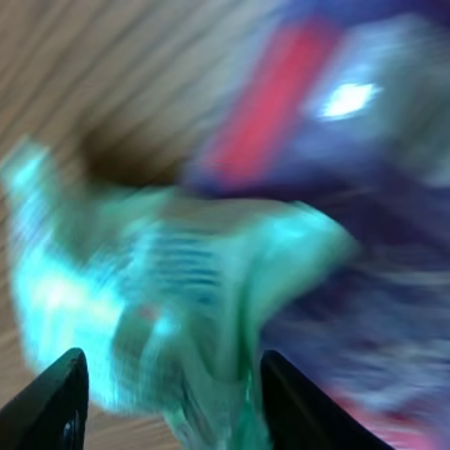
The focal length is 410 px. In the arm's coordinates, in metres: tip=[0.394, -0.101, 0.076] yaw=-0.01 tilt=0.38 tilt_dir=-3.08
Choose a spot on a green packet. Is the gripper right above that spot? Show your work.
Green packet: pixel (155, 274)
Where the gripper would land: (227, 264)
Gap right in the picture ≈ -0.024 m
Gap up in the picture ≈ -0.007 m
Picture right, in the arm's axes = (cos(yaw), sin(yaw)) = (cos(-0.01), sin(-0.01)) = (1.000, -0.010)
Picture up, in the arm's axes = (-sin(yaw), cos(yaw)) = (0.010, 1.000)
Move = gap right × picture right + gap up × picture up = -0.024 × (1.000, -0.010) + (-0.007) × (0.010, 1.000) = (-0.024, -0.007) m
Goal = tip + move = (0.394, -0.101) + (-0.024, -0.007) = (0.370, -0.108) m
Length of the move = √((-0.024)² + (-0.007)²) = 0.025 m
Lined up (within 0.02 m)? 0.025 ≥ 0.02, so no
